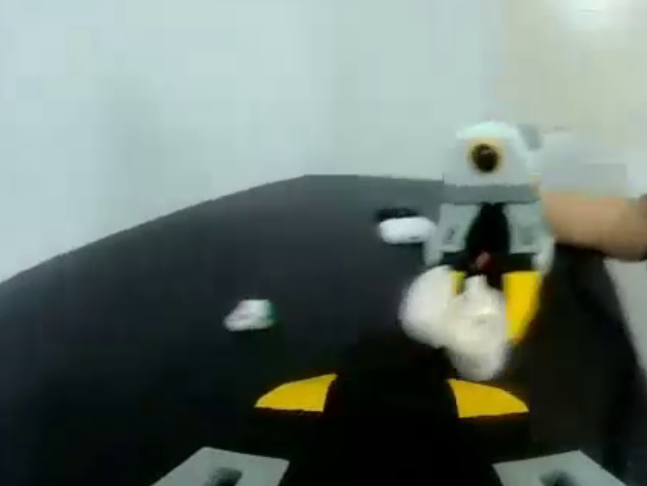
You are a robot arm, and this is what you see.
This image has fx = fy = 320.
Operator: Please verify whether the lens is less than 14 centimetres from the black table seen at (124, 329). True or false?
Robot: False
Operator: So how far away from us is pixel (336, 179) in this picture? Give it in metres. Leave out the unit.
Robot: 0.816
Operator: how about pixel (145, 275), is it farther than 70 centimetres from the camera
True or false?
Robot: False
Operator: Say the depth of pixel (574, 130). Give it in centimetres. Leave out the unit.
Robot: 55.0
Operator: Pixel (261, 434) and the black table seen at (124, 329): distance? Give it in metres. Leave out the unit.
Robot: 0.209
